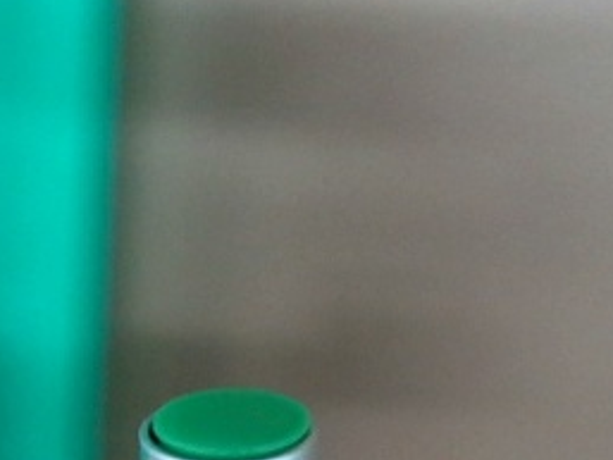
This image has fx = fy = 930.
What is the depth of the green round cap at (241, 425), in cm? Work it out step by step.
True size ~ 2.5 cm
Endpoints: (151, 425), (311, 425)
Size in pixels = 311 - 151 = 160 px
Depth = focal length * true size / size in pixels = 930 * 2.5 / 160 = 14.5 cm
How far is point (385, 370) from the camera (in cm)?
28.3
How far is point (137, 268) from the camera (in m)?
0.269
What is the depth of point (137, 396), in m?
0.284
